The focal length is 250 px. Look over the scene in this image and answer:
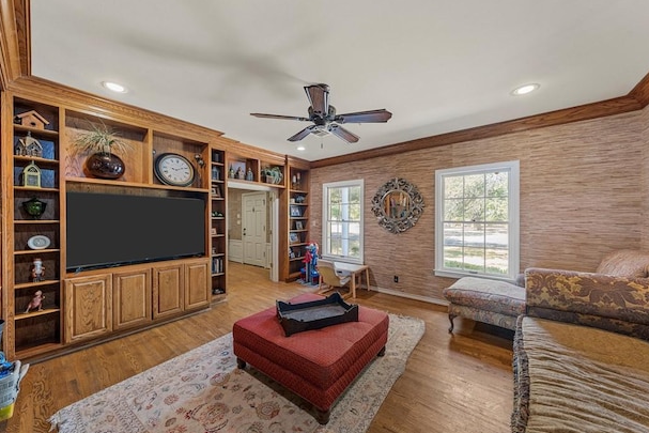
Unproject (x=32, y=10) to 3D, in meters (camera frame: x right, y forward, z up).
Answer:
(-1.67, 1.46, 1.18)

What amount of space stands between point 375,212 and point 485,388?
2970mm

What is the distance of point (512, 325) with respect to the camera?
252 cm

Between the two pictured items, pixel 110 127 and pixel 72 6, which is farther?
pixel 110 127

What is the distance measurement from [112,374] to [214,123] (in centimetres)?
281

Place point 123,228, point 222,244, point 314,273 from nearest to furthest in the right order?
point 123,228
point 222,244
point 314,273

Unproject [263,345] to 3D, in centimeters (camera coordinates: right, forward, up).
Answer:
(-47, 195, -99)

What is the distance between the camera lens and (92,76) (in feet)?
7.06

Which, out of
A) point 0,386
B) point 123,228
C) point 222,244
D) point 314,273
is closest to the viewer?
point 0,386

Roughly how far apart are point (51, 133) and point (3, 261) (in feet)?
4.05

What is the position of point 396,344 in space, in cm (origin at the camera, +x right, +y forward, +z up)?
(75, 262, -133)

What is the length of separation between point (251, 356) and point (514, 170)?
3709mm

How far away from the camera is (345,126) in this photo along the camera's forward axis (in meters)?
3.43

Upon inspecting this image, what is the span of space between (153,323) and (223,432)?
6.81 feet

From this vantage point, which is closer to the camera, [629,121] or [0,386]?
[0,386]

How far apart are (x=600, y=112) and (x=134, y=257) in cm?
547

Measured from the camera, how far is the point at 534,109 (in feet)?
9.29

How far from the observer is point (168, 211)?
3.33m

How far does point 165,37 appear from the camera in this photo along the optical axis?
66.0 inches

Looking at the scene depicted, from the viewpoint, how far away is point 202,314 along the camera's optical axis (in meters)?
3.50

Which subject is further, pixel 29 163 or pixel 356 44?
pixel 29 163

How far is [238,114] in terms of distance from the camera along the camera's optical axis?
297 centimetres

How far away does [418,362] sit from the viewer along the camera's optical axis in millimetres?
2325
